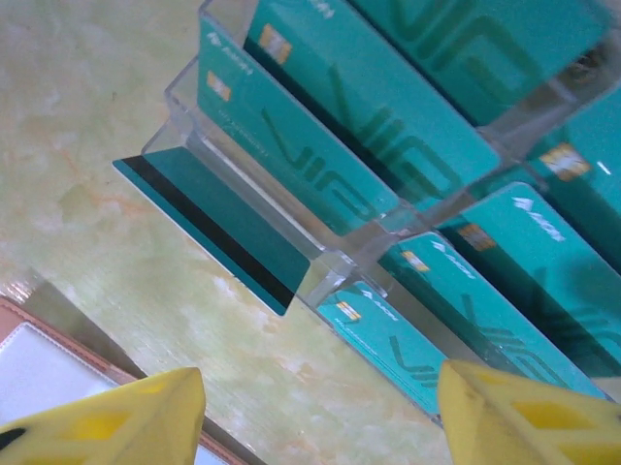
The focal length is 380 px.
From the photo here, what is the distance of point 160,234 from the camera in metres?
0.188

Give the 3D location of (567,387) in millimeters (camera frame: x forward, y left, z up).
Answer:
(140, -95, -58)

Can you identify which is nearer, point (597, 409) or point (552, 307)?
point (597, 409)

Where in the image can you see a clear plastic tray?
(340, 260)

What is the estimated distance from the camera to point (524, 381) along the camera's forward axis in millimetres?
76

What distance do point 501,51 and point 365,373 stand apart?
0.159m

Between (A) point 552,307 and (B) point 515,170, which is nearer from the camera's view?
(B) point 515,170

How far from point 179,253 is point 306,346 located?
80mm

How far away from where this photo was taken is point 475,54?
10.3 centimetres

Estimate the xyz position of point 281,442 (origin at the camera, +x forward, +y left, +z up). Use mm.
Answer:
(195, 16, -109)

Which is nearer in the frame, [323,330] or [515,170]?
[515,170]

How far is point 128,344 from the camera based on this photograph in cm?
18.7

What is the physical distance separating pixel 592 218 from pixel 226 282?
15.3cm

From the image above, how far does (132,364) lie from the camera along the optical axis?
187 mm

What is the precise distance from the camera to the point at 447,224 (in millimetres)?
132

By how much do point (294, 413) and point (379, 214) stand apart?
121mm

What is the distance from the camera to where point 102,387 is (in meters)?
0.179

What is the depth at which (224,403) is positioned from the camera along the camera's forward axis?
0.630 feet
